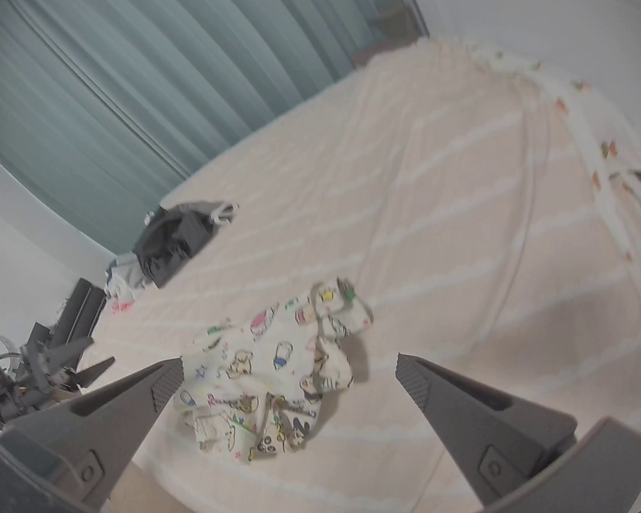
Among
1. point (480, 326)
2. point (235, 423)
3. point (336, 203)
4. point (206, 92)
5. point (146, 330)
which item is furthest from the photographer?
point (206, 92)

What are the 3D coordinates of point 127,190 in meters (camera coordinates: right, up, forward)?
(-1.622, 0.559, 1.468)

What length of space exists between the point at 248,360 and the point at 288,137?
78.5cm

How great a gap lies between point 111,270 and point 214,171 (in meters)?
0.712

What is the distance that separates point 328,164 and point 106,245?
2.786 m

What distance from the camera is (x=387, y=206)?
32.5 centimetres

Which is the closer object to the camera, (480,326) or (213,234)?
(480,326)

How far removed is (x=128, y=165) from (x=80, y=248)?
1315mm

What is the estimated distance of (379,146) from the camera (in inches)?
16.16

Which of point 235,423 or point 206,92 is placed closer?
point 235,423

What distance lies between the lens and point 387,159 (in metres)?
0.374

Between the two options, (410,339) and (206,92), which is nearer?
(410,339)

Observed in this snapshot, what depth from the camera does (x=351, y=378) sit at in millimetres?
230

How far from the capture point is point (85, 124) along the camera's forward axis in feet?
3.131

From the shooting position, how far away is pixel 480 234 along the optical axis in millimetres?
239

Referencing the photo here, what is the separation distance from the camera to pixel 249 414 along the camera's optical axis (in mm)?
246

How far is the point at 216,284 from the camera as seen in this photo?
494 millimetres

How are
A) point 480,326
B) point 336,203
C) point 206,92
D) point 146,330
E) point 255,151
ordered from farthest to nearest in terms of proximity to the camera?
point 206,92, point 255,151, point 146,330, point 336,203, point 480,326

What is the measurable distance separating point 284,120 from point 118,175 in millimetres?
1519

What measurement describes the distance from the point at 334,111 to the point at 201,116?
3.399 ft

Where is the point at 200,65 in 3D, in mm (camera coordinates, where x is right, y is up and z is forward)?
(-659, 1114, 951)

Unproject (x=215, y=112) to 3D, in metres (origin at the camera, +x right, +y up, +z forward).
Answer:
(-0.643, 0.920, 1.195)

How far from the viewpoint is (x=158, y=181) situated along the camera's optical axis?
147.3 cm
